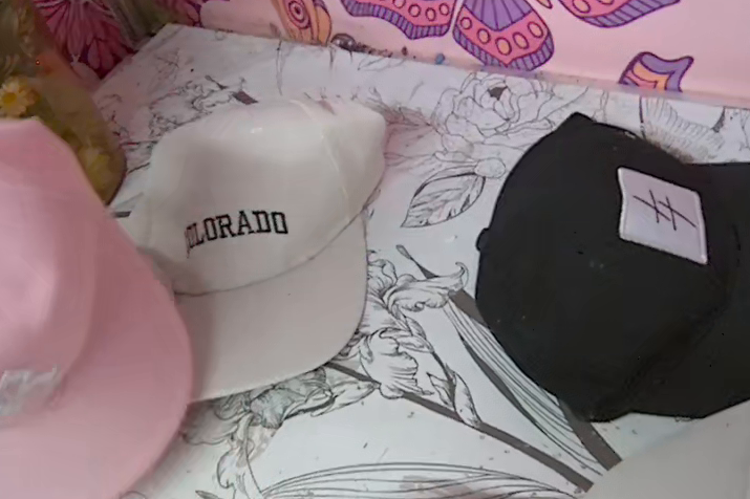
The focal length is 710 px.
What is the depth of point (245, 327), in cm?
45.5
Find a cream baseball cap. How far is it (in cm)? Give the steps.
Position in the image: (264, 177)
Opposite edges: (228, 108), (330, 356)
Size in the image = √((330 − 228)² + (356 − 108)²) = 268 px
Actual size ≈ 16.6 cm
Depth = focal length × actual size / size in the image = 710 × 16.6 / 268 = 44.0 cm
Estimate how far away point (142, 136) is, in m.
0.66
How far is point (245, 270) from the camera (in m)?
0.47
